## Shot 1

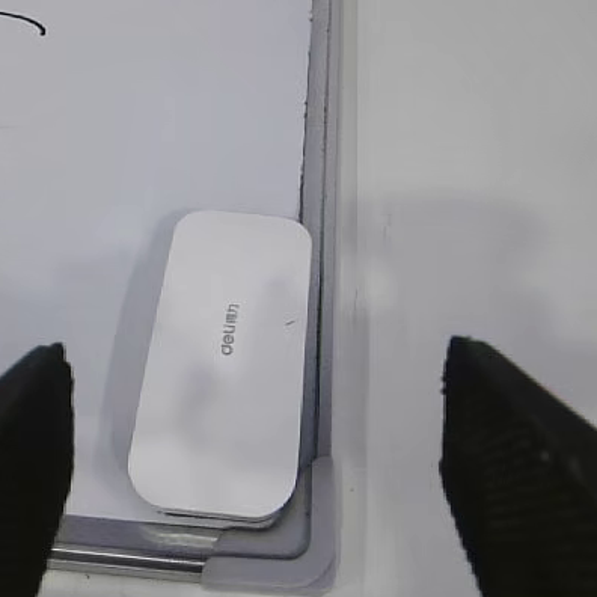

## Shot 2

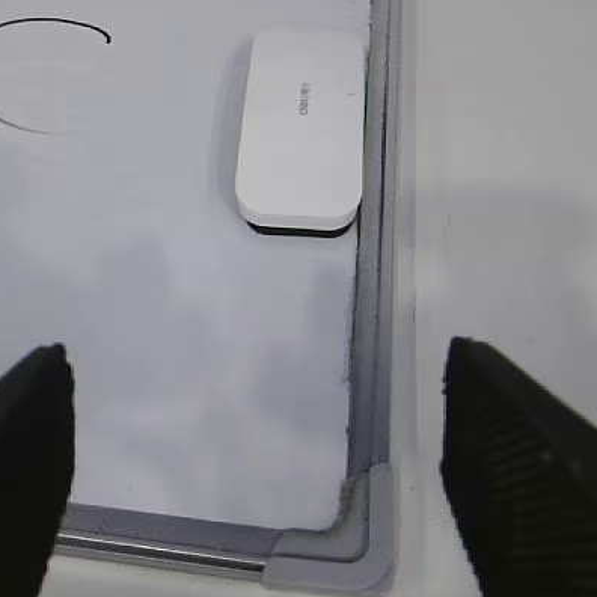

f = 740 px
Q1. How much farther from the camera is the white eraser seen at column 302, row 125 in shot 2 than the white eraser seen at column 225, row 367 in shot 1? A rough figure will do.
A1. 10 cm

